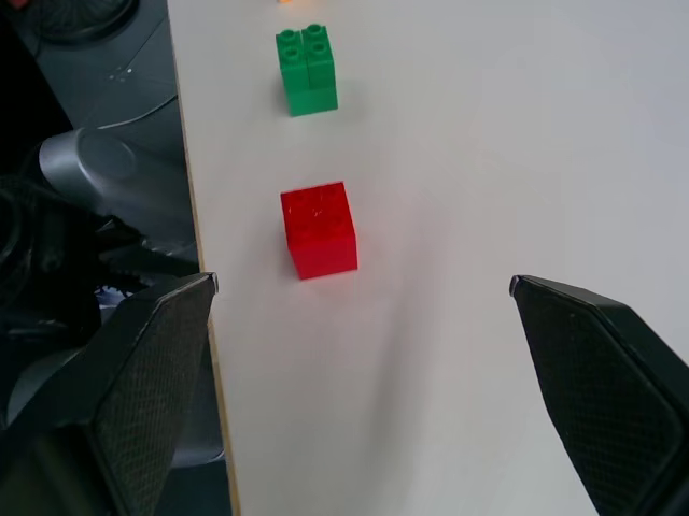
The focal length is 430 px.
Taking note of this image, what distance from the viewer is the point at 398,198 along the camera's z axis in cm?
23.5

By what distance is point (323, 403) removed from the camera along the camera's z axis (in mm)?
188

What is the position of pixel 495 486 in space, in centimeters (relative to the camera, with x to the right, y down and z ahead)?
(6.2, 9.0, 16.4)

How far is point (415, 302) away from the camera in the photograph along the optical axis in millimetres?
206

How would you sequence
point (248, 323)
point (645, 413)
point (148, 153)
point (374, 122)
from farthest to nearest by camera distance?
point (148, 153) → point (374, 122) → point (248, 323) → point (645, 413)

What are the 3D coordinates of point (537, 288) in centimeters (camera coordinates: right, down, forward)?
(4.2, 0.7, 9.0)

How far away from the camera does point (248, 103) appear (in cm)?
28.1

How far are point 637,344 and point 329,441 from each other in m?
0.141

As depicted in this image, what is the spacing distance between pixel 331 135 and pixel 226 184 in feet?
0.229

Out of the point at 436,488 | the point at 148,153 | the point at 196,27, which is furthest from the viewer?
the point at 148,153

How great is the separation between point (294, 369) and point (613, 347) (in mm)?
149

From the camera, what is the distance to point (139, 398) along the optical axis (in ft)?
0.209

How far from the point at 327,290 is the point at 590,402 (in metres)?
0.149

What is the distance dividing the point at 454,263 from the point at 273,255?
0.093 m

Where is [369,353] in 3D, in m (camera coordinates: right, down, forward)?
(0.015, 0.044, 0.196)

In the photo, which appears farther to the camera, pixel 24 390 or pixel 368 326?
pixel 24 390

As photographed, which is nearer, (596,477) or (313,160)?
(596,477)

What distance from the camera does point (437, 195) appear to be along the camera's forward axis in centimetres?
23.4

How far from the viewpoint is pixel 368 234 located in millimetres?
226

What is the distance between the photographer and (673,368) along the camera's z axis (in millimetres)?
61

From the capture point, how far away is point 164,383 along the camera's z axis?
7.2 cm

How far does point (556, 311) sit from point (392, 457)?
119 mm
